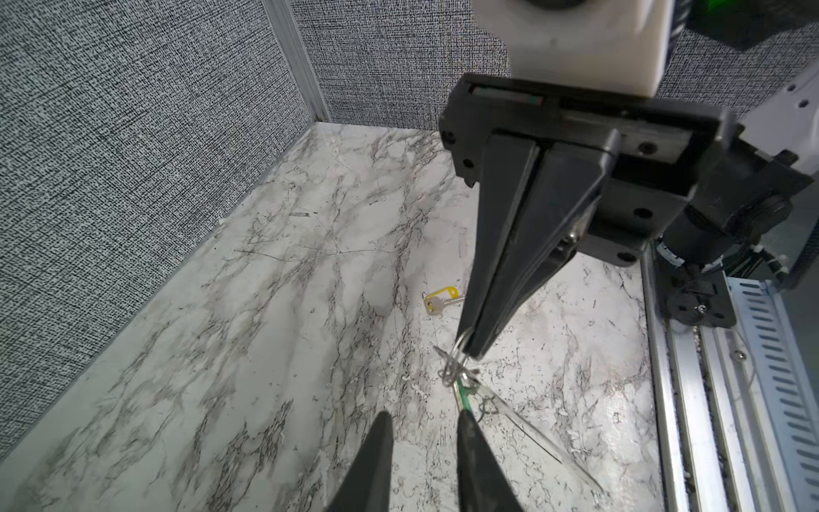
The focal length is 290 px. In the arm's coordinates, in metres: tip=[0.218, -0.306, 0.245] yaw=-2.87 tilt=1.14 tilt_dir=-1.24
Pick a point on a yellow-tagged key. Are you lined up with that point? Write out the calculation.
Yellow-tagged key: pixel (440, 299)
Where the gripper would land if lowered straight down: (450, 481)
Offset right in the image ~ 0.001 m
Offset up in the image ~ 0.189 m
Image right, in the arm's axes = (cos(yaw), sin(yaw)) = (cos(-2.87), sin(-2.87)) = (-0.963, -0.268)
Image up, in the arm's axes = (-sin(yaw), cos(yaw)) = (0.268, -0.963)
Move = offset right * image right + offset up * image up = 0.001 * (-0.963, -0.268) + 0.189 * (0.268, -0.963) = (0.050, -0.182) m
New position = tip + move = (0.218, -0.306) + (0.050, -0.182) = (0.268, -0.488) m
Distance to move = sqrt(0.050**2 + (-0.182)**2) = 0.189 m
Lined up (within 0.02 m)? 0.189 >= 0.02, so no
